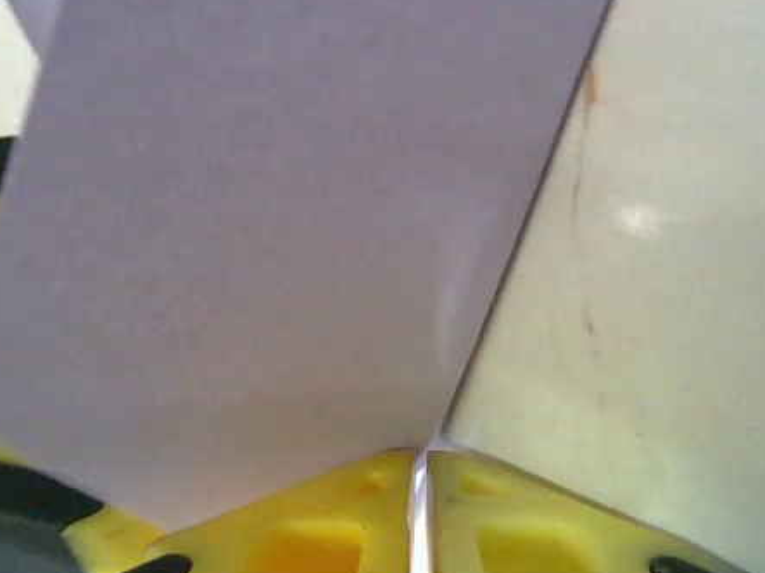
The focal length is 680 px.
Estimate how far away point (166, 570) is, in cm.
6.2
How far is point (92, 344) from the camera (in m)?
0.06
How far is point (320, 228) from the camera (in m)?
0.06
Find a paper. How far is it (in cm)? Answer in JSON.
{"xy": [323, 33], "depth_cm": 5.2}
